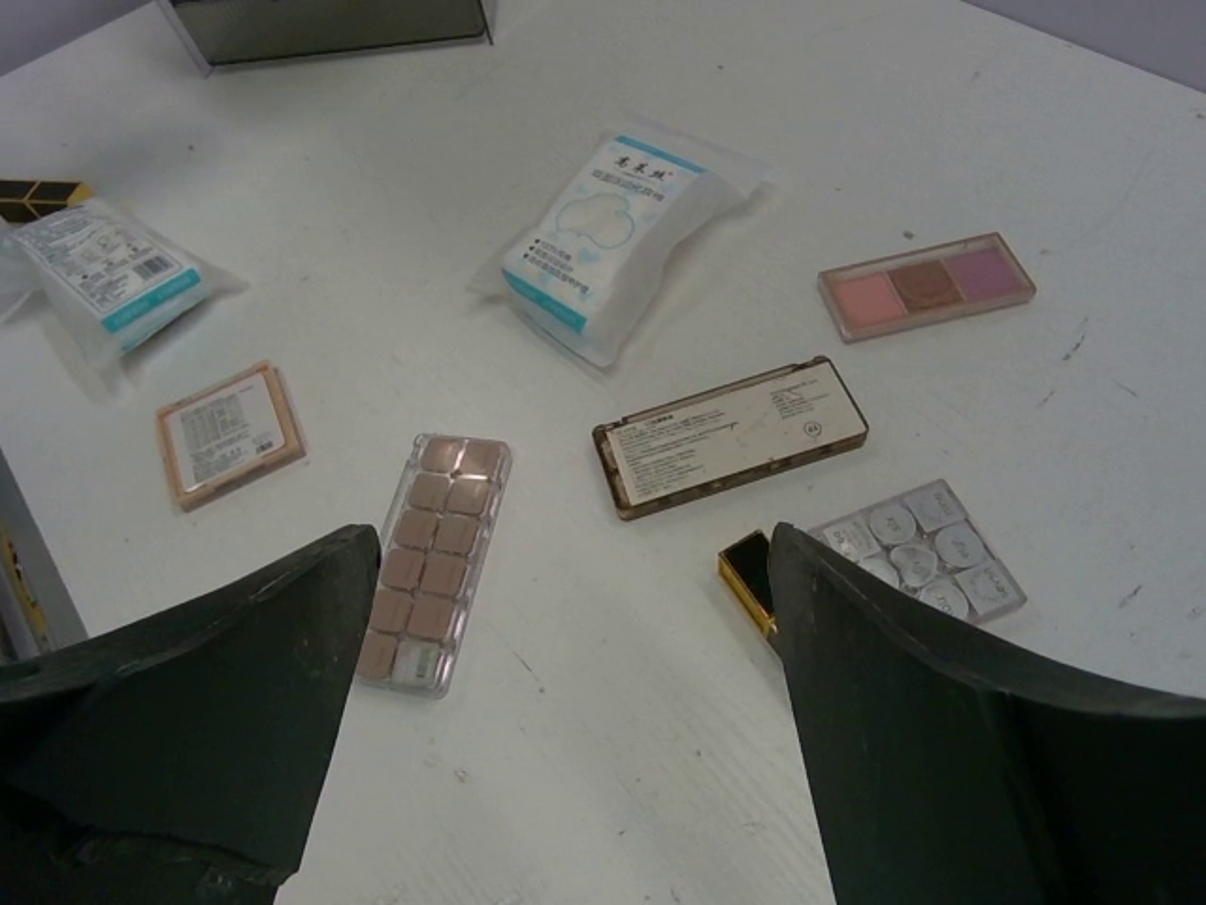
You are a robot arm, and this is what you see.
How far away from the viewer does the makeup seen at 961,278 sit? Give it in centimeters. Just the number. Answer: 40.1
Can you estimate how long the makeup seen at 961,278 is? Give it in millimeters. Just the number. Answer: 108
